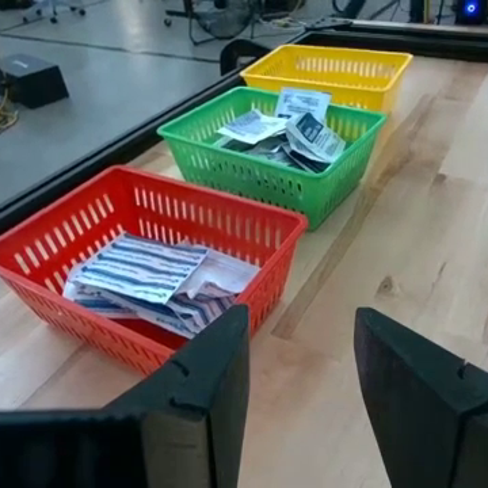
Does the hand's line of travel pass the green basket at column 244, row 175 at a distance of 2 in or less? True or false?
True

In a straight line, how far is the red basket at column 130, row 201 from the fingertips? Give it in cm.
Approximately 23.2 cm

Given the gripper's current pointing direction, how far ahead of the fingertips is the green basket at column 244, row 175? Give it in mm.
Approximately 230 mm

